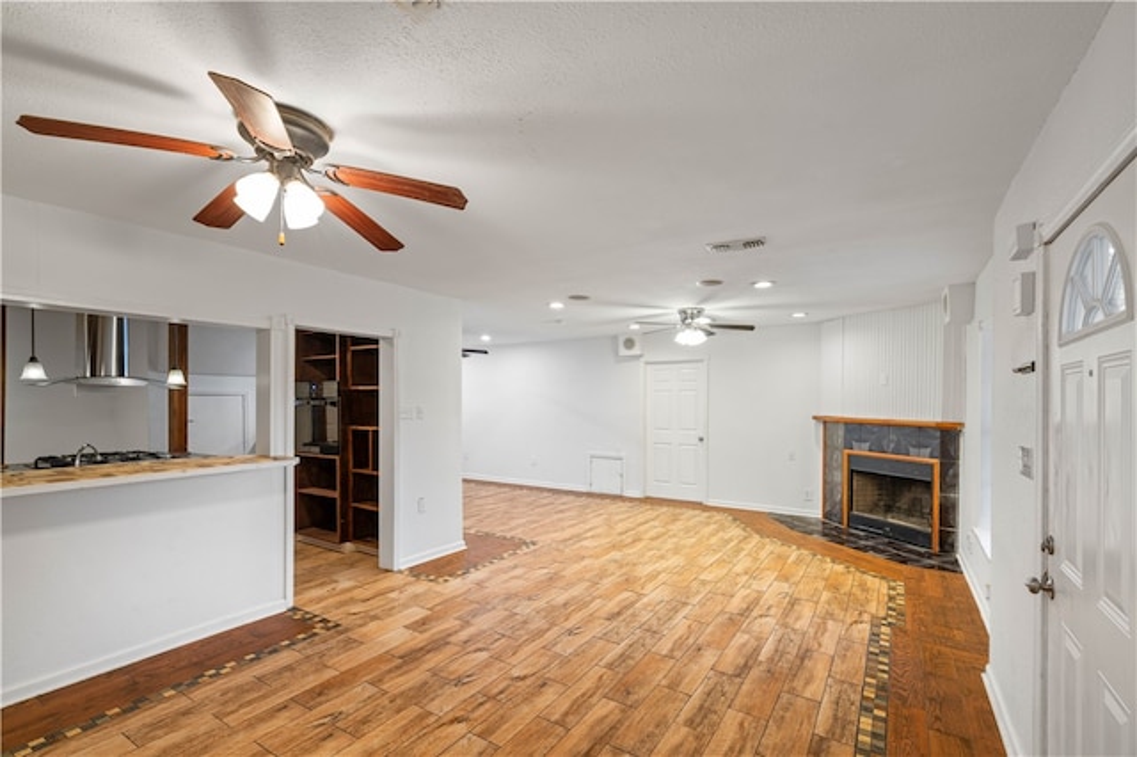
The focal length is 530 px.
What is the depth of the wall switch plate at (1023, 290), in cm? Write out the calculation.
Edge pixels: (1024, 271), (1024, 316)
Physical span ~ 16.4 cm
Span in the image = 316 - 271 = 45 px
Distance from the camera = focal length * physical span / span in the image = 530 * 16.4 / 45 = 193.2 cm
